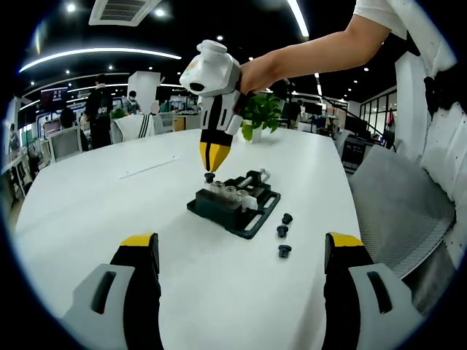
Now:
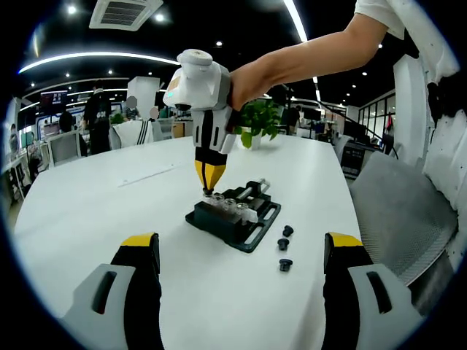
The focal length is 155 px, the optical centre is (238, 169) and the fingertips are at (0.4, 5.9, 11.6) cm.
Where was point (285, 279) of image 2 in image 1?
[284, 265]
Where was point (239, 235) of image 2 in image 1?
[239, 221]
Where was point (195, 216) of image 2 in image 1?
[196, 204]
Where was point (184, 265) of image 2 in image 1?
[184, 254]
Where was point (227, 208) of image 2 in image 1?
[227, 195]
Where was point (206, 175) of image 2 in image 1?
[210, 156]
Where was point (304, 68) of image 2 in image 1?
[307, 64]
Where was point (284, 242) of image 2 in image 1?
[283, 229]
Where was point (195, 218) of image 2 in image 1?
[197, 206]
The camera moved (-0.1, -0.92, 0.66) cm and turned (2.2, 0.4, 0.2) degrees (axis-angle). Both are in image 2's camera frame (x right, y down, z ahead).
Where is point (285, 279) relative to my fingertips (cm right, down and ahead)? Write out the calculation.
Match in image 1: (284, 265)
Lens distortion: too large to triangulate
Estimated depth ≈ 15.8 cm
Right of the camera ≈ 6.0 cm
Down from the camera ≈ 14.2 cm
Offset = (right, down, depth) − fingertips = (6.0, 14.2, 15.8) − (0.4, 5.9, 11.6) = (5.6, 8.3, 4.2) cm
Between the fingers? no
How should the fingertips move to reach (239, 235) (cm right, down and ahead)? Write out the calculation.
Match in image 1: (239, 221)
Lens distortion: small
Corrected for the turn = (239, 221) rotated by (-2.2, -0.4, -0.2) degrees = (238, 228)
Parallax in y = 228 − 235 = -7 px, too small to triangulate
Estimated depth ≈ 21.9 cm
Right of the camera ≈ 0.1 cm
Down from the camera ≈ 9.8 cm
Offset = (right, down, depth) − fingertips = (0.1, 9.8, 21.9) − (0.4, 5.9, 11.6) = (-0.3, 3.9, 10.3) cm
Between the fingers? no
